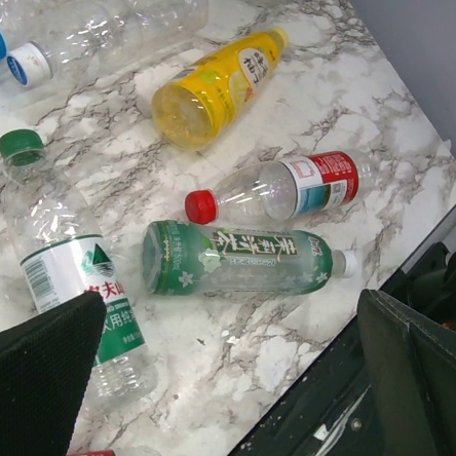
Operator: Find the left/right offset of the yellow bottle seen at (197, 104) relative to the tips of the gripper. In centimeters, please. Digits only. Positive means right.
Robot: -4
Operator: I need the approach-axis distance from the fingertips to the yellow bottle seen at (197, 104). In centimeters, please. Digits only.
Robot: 27
